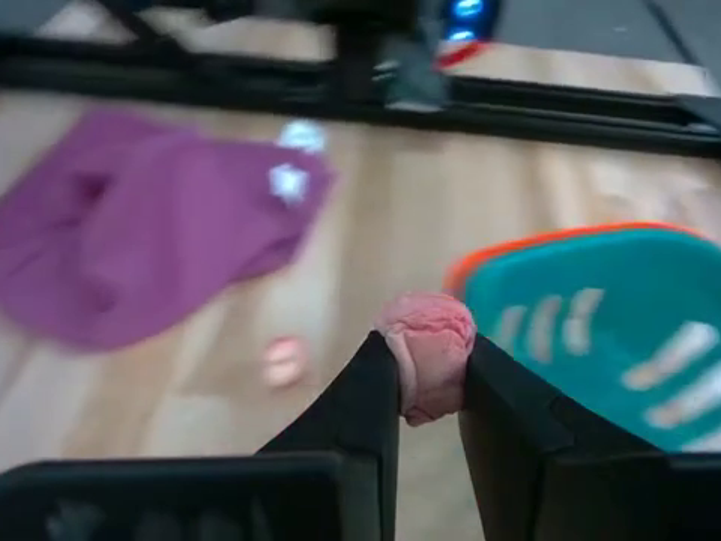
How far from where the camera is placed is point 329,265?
0.364m

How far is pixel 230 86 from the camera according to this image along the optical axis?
1.537 ft

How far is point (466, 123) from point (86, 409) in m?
0.383

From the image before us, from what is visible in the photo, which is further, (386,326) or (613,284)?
(613,284)

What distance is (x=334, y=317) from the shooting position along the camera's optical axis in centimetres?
33.5

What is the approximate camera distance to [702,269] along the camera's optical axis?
25.8cm

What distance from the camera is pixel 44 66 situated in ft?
1.606

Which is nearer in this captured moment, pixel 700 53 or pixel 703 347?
pixel 703 347

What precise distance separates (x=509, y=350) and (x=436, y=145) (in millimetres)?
229

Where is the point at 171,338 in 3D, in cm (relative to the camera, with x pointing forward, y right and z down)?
(32.2, -12.1, 4.4)

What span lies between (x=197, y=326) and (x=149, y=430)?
0.071 m

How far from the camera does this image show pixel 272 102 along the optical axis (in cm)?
46.7

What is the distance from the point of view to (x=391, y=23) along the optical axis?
416 mm

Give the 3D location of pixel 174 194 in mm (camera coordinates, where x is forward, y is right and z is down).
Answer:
(342, -126, -52)

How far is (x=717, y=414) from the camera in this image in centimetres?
26.5

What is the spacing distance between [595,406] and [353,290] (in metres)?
0.176

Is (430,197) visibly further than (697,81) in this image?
No
